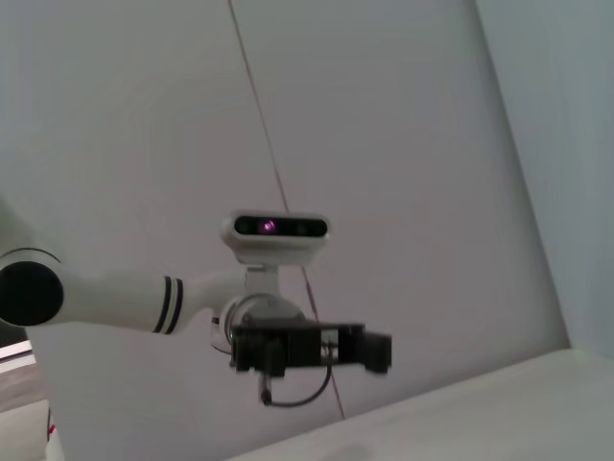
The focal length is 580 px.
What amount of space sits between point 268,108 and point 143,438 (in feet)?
1.797

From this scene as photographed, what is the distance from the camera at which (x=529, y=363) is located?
3.032ft

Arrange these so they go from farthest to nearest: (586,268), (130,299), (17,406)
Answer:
1. (17,406)
2. (586,268)
3. (130,299)

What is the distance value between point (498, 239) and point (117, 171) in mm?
619

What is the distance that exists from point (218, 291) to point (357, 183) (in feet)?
1.301

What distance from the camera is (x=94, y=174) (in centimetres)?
89.0

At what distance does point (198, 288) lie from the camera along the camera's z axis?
61.5cm

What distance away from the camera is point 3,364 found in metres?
5.616

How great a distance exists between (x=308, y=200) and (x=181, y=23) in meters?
0.339

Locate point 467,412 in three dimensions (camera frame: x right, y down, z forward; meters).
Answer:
(0.206, 0.242, 0.783)

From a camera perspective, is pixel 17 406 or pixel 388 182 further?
pixel 17 406

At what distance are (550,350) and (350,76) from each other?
1.826 feet

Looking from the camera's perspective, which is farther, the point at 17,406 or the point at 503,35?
the point at 17,406

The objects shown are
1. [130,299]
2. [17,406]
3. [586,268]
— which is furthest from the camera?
[17,406]

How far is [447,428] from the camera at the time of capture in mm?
750

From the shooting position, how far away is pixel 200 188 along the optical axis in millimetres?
915

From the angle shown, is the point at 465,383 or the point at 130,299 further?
the point at 465,383

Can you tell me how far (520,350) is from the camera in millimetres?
963

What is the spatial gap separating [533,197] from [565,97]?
7.72 inches

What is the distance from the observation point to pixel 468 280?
0.959 meters

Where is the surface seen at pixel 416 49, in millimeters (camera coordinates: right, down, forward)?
(168, -296, 948)

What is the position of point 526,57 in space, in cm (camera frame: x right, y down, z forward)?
(30.5, -25.0, 84.1)

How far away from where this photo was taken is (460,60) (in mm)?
955
